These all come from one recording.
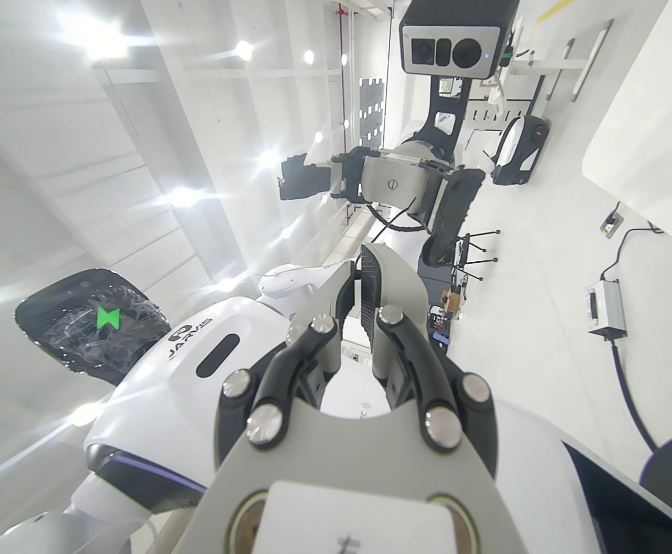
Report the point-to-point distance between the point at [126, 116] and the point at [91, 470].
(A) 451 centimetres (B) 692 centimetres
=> A
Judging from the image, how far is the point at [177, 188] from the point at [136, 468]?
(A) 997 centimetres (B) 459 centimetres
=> B
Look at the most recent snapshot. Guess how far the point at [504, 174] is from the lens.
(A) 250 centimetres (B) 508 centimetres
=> A
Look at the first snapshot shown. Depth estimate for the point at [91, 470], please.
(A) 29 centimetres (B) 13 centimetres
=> A
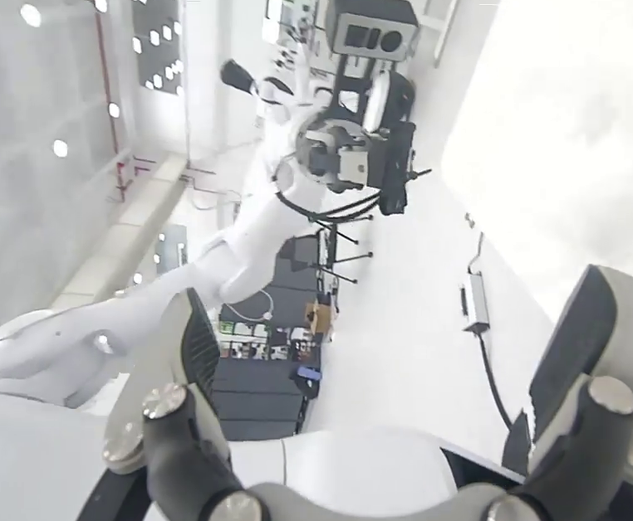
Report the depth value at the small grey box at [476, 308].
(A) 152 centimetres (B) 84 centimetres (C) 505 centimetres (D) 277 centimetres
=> A
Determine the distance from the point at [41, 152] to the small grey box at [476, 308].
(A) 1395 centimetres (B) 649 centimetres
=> B
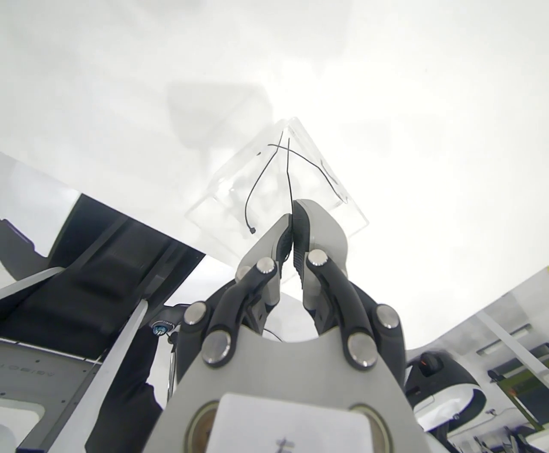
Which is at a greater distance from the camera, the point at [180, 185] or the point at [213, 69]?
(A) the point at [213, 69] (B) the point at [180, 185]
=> B
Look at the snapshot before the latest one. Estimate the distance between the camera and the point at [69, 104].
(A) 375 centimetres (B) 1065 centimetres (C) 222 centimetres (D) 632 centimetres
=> D
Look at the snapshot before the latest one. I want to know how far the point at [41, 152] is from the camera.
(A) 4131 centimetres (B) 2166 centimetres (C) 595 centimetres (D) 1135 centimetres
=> C
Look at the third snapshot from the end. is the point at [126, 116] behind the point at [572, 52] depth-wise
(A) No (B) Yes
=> B
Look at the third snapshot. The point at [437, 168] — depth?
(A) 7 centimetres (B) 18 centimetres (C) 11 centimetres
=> B
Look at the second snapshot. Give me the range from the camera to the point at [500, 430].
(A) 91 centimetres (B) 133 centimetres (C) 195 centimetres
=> B
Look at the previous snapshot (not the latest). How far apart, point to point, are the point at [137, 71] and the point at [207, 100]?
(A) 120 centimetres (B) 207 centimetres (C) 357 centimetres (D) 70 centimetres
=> A
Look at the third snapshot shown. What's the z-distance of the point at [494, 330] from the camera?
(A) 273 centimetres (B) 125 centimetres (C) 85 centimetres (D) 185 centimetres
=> B
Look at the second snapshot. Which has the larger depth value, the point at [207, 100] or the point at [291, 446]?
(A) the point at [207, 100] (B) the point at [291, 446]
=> A
